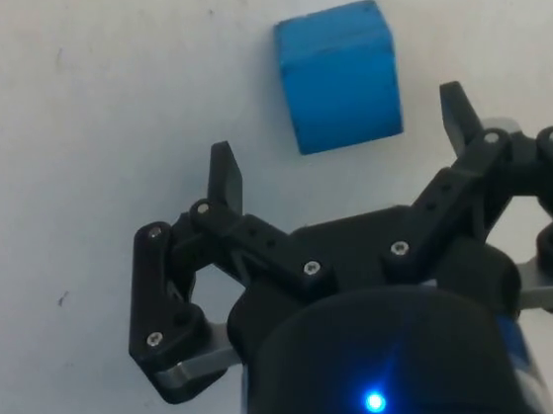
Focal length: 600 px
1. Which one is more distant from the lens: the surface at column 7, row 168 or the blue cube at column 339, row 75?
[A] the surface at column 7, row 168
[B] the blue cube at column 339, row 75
A
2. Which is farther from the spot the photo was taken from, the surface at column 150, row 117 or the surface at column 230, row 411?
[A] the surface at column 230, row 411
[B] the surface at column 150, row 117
A
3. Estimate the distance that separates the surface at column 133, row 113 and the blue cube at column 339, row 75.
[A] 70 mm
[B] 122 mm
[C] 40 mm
B
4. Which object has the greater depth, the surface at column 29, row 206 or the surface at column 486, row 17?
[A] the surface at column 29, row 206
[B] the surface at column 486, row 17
A
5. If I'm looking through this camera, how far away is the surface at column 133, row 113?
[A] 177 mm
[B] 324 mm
B
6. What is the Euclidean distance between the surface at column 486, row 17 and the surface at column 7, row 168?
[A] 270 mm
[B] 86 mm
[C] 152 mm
A
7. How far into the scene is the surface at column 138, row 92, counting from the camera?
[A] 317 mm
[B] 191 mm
A
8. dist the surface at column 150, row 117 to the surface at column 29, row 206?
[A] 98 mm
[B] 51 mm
A
